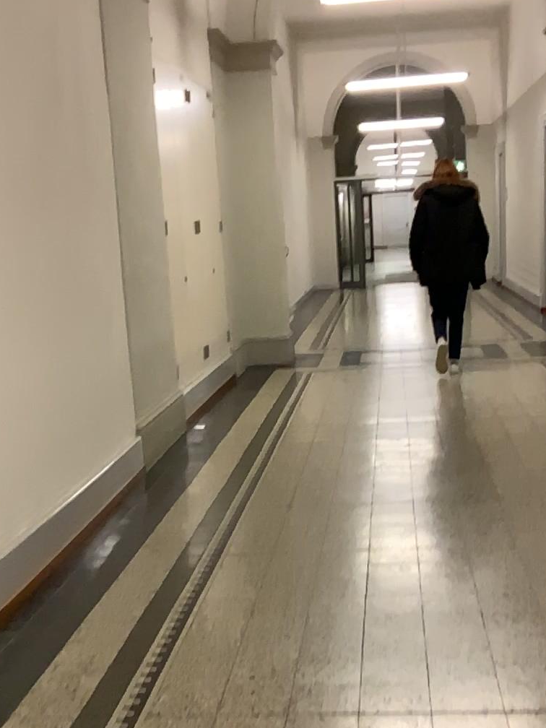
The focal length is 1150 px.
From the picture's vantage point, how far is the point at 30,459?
4671 mm

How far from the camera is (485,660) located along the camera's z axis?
3.46 metres

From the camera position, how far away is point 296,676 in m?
3.39

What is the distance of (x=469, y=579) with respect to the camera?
4257 millimetres

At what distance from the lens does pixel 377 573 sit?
14.2ft
